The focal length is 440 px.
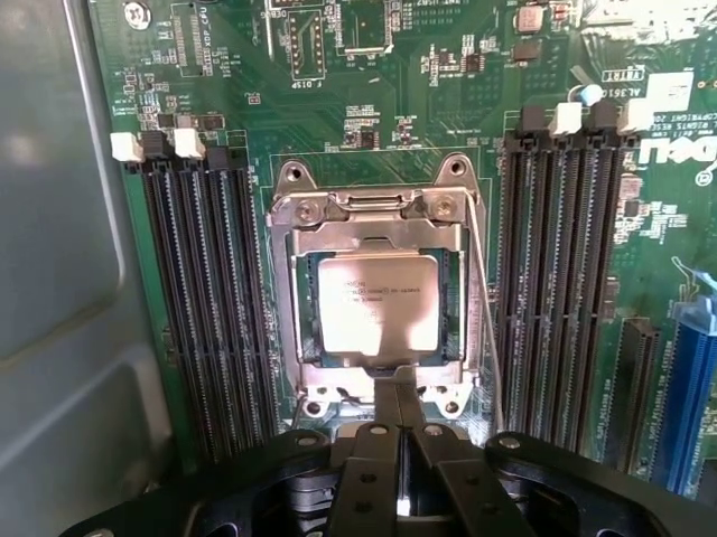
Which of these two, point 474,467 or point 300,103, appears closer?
point 474,467

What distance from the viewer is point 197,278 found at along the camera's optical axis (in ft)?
0.534

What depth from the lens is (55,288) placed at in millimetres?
128

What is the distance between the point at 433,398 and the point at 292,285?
0.070 meters

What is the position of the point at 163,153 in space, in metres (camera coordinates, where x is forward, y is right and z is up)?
(0.134, -0.060, 0.037)

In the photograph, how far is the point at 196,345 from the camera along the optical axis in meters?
0.175

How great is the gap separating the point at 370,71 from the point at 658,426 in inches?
6.90

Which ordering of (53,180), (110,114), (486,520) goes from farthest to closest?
(110,114)
(53,180)
(486,520)

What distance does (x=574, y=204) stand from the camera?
0.481 feet

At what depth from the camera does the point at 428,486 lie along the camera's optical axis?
94mm

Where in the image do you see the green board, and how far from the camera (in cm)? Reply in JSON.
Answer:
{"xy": [427, 88], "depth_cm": 14.2}

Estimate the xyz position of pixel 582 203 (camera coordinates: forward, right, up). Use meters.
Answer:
(0.146, 0.075, 0.024)

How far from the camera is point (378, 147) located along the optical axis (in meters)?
0.148

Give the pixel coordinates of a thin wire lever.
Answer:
(487, 307)

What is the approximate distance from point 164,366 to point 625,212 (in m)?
0.183

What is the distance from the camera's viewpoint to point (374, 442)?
0.342 feet

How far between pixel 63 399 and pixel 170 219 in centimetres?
6.6

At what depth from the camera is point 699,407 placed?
161mm

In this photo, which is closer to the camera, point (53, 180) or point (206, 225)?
point (53, 180)
